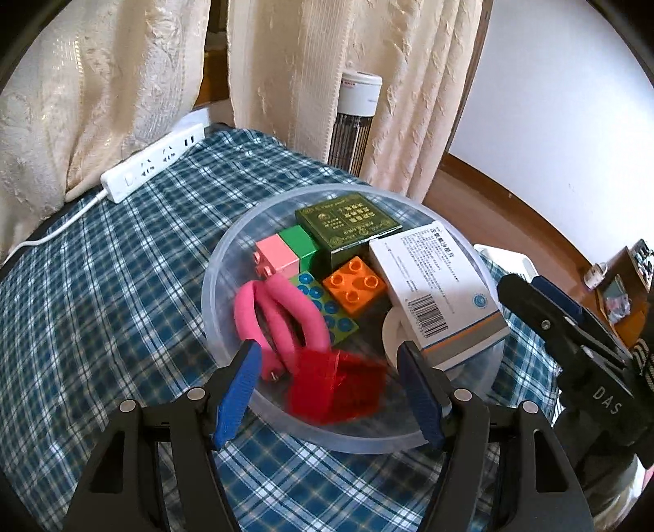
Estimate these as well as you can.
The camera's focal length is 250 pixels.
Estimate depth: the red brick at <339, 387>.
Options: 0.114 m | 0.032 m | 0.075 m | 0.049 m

0.114 m

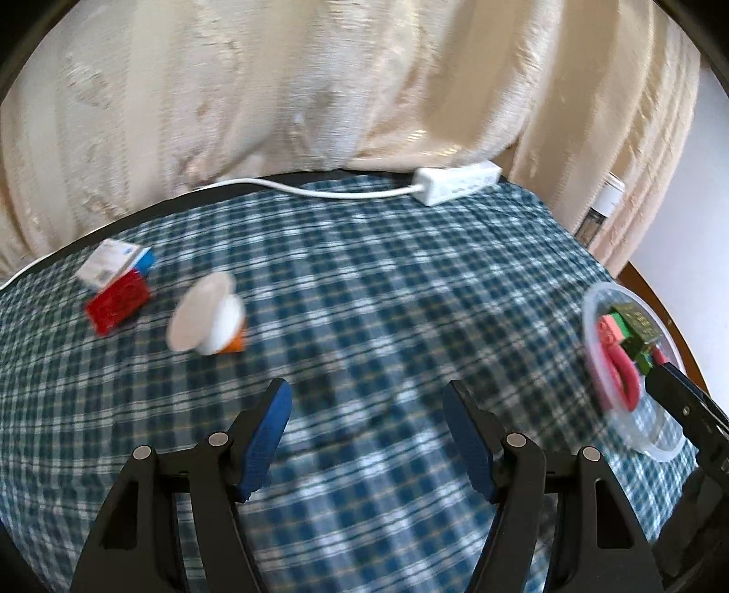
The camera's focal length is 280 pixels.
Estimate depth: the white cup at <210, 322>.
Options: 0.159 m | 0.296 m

0.159 m

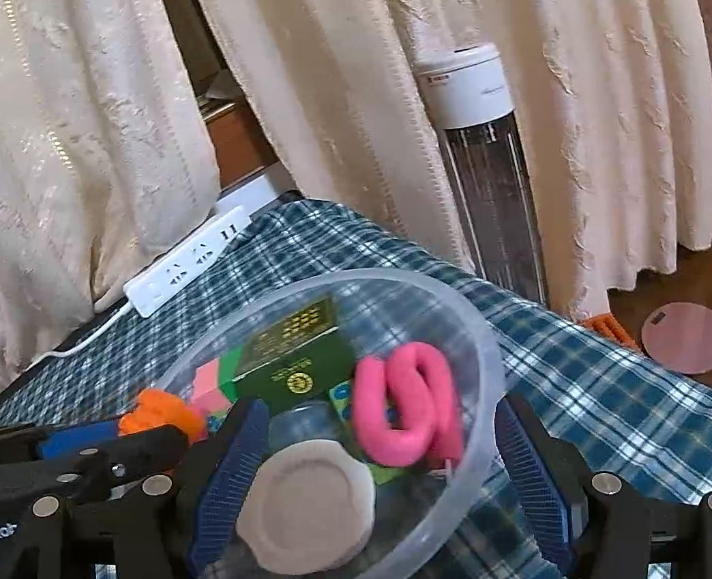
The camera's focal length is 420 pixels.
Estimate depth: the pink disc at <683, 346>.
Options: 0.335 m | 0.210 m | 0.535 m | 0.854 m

0.854 m

